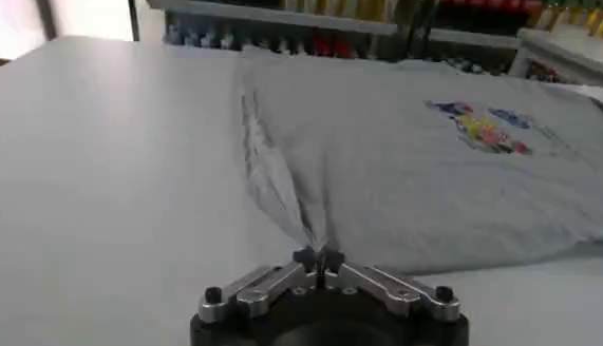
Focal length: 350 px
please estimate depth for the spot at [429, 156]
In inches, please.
14.5
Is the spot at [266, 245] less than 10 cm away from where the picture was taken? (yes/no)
No.
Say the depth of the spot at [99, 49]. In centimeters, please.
51.3
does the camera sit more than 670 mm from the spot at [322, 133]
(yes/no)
No.
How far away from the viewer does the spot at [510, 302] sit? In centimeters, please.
23.8
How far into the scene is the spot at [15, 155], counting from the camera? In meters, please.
0.286
